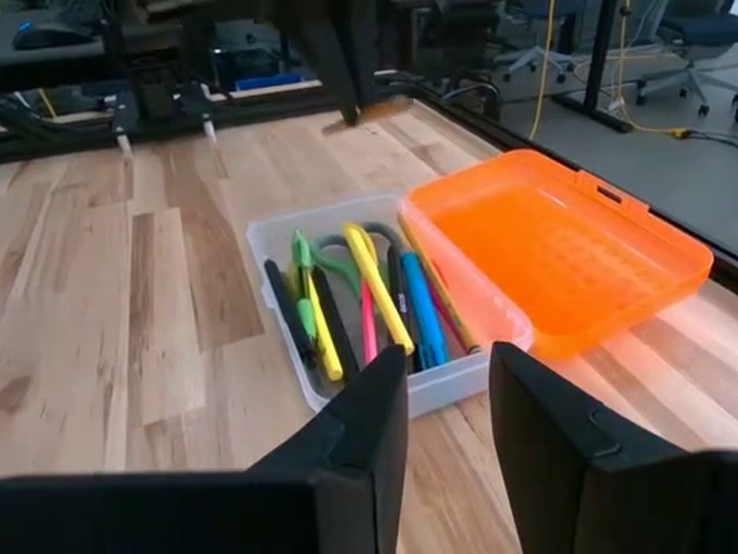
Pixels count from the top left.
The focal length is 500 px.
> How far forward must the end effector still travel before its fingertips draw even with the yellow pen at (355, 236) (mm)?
266 mm.
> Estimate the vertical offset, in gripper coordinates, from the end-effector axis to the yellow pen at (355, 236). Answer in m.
0.046 m down.
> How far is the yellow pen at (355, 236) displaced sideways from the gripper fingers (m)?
0.042 m to the left.
